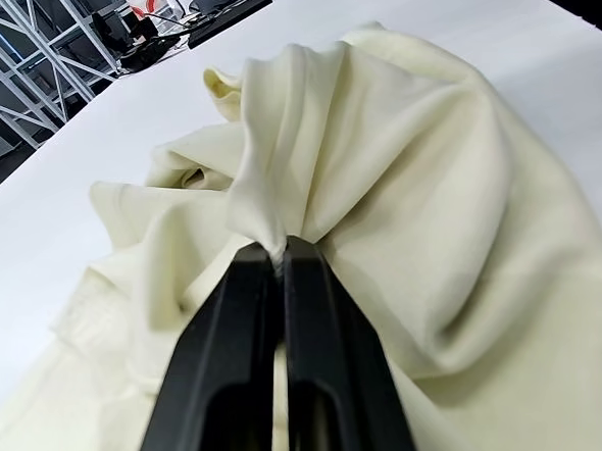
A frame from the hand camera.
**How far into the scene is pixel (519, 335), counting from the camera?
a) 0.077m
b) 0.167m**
a

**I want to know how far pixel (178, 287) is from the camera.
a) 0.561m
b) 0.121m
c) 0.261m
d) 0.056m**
b

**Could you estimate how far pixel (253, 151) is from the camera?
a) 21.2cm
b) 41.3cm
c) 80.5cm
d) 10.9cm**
d

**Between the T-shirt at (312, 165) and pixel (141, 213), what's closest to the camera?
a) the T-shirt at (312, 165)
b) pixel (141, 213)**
a

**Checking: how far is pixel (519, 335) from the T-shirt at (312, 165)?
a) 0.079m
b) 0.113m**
a

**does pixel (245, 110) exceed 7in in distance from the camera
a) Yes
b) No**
b

